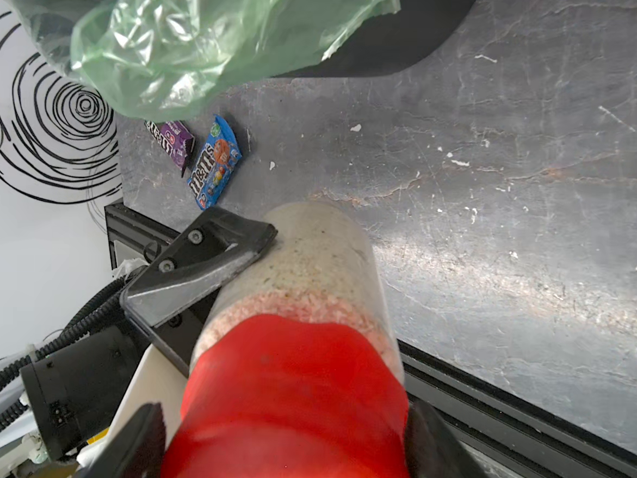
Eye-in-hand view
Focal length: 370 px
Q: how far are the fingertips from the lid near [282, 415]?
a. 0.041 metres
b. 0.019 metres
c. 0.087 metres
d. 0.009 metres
b. 0.019 metres
